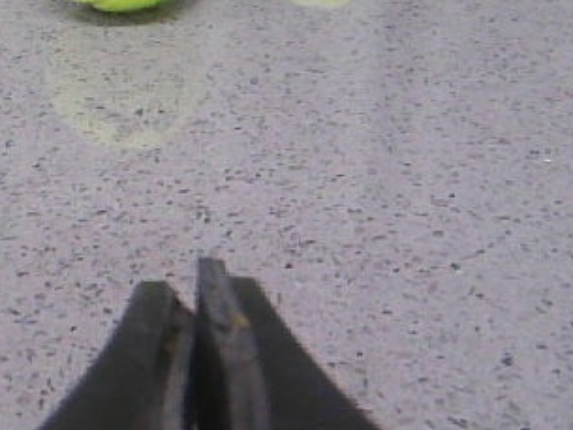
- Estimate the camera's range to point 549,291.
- 229 millimeters
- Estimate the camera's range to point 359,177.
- 268 millimeters
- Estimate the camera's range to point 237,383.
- 94 millimeters
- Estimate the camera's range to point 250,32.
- 352 millimeters
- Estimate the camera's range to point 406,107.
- 304 millimeters
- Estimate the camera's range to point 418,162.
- 276 millimeters
